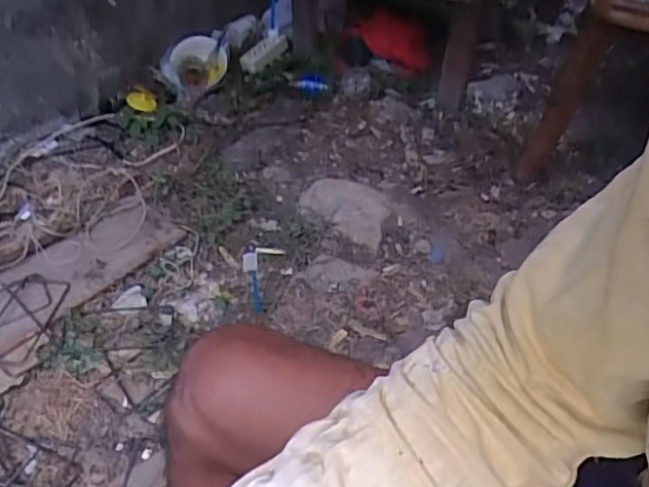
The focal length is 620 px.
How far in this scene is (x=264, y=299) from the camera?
1.135m

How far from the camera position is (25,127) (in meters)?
1.426

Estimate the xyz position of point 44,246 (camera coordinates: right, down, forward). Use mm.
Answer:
(-532, 5, 1166)

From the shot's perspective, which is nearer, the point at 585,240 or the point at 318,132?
the point at 585,240

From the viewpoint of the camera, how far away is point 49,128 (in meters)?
1.467

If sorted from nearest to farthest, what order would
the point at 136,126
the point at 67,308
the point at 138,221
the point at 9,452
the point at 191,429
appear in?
1. the point at 191,429
2. the point at 9,452
3. the point at 67,308
4. the point at 138,221
5. the point at 136,126

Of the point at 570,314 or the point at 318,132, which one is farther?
the point at 318,132

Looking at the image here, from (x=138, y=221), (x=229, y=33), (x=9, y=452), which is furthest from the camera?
(x=229, y=33)

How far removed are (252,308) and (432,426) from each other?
2.673 feet

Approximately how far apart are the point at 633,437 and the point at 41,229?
110.5 cm

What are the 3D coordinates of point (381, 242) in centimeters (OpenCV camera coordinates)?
(11.3, -0.1, 124.5)

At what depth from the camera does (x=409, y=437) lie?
12.73 inches

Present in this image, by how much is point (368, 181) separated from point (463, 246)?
0.902 ft

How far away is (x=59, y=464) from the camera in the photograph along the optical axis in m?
0.883

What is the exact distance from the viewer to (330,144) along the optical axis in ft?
5.000

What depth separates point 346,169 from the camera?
1.452m

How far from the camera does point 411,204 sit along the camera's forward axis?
1388 millimetres

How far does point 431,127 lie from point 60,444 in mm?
1177

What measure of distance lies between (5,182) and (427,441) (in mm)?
1248

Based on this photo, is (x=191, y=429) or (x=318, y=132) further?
(x=318, y=132)

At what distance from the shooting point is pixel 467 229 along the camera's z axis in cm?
131.6

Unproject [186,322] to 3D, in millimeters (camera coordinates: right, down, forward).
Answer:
(-243, 138, 1091)

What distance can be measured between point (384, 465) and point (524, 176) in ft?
4.042
